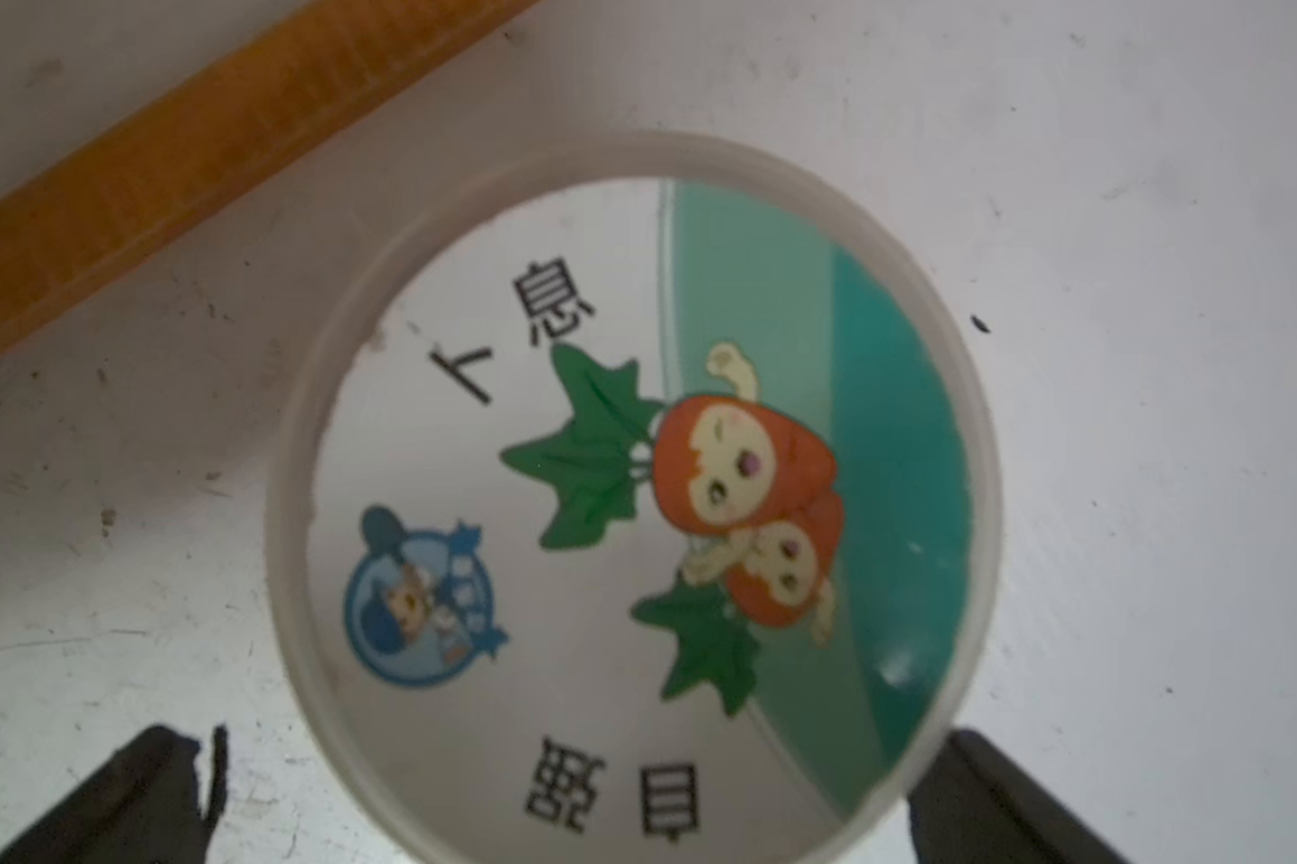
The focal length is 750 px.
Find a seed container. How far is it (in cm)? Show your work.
Position in the image: (631, 533)
Endpoints: (271, 609), (999, 461)
Size in the image = √((999 − 271)² + (609 − 461)²) = 743 px
Physical size ≈ 8.2 cm
Distance from the camera = focal length × physical size ÷ size in the image = 750 × 8.2 ÷ 743 = 8.3 cm
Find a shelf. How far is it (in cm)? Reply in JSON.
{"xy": [142, 186], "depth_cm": 13.6}
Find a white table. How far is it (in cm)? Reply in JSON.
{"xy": [1236, 139], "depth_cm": 18.4}
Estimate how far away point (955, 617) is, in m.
0.09
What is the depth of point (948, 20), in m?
0.18
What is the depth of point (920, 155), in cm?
17.5
